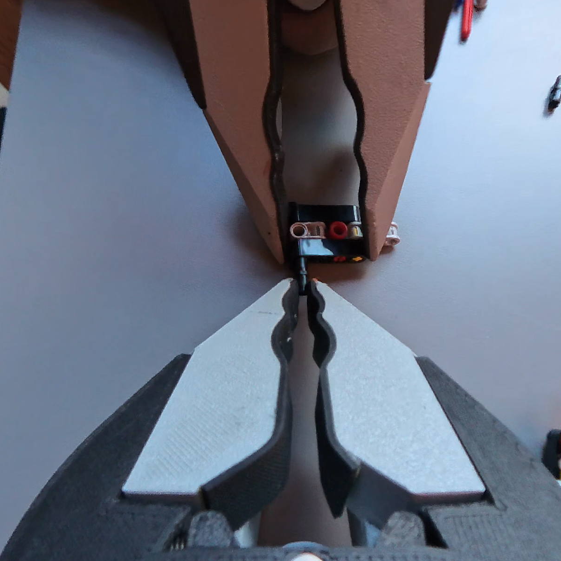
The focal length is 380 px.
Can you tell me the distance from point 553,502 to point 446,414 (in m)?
0.023

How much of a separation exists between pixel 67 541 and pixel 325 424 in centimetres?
4.7

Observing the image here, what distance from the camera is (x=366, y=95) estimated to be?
5.04 inches

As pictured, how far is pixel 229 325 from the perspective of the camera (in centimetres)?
10.8

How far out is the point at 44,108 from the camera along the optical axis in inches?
8.73

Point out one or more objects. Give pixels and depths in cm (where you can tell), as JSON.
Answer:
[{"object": "thin black pin", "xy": [301, 271]}, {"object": "small black block", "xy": [325, 245], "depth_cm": 15.8}]

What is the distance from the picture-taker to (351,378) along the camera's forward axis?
0.086 meters

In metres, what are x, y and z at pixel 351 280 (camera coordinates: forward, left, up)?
(0.163, -0.032, -0.001)

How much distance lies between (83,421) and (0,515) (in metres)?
0.045

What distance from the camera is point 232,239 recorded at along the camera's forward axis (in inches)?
7.00

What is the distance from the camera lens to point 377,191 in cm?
13.7

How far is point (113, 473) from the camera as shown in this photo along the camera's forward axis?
0.066m

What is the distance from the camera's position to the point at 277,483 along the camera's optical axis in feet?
0.242

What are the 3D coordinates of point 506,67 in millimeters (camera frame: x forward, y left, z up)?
(195, -115, 105)
